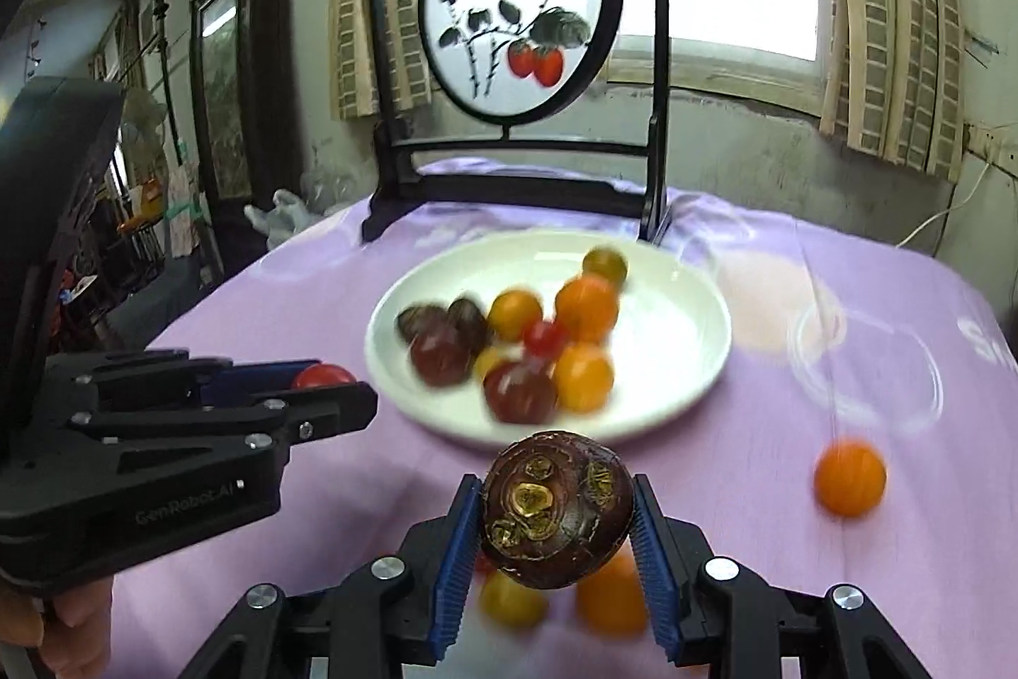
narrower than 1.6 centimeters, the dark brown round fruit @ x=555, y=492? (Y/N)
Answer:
N
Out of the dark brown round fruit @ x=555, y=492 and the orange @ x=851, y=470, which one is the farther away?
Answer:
The orange
